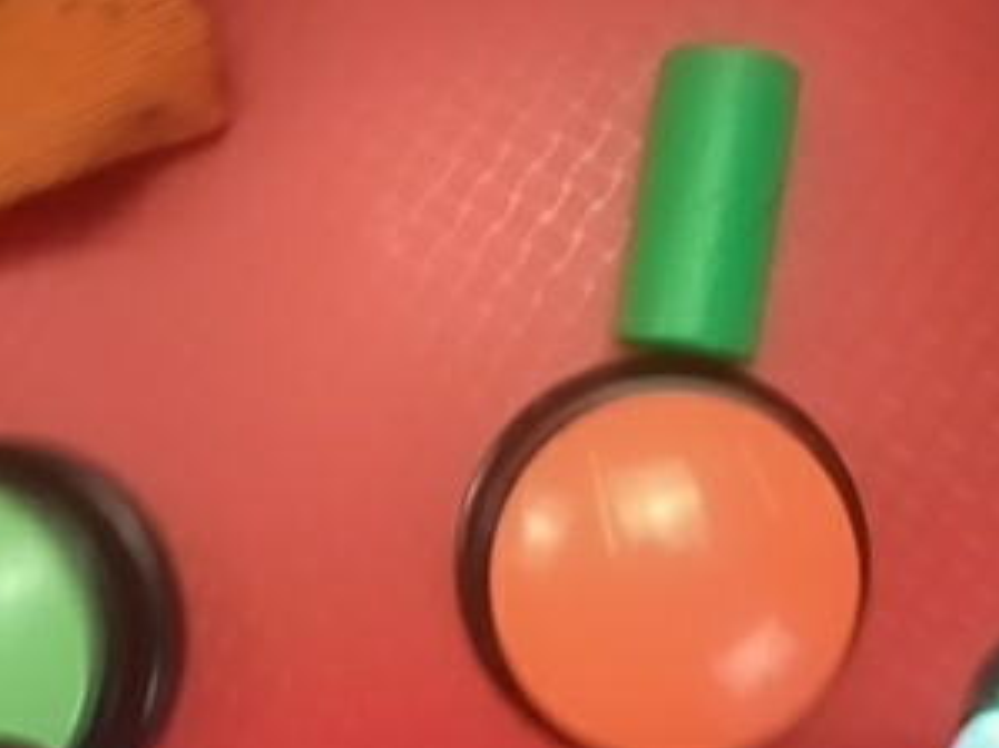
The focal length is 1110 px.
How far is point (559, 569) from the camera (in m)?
0.215
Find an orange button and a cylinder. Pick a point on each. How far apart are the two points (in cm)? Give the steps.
Orange button: at (669, 562), depth ≈ 21.4 cm
Cylinder: at (713, 202), depth ≈ 22.1 cm
Gap in the image plane ≈ 7.2 cm
Depth gap = 22.1 − 21.4 = 0.7 cm
Straight-line distance = √(gap in the image plane² + depth gap²) = √(7.2² + 0.7²) = 7.2 cm
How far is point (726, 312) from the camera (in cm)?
21.9
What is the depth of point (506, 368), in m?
0.247
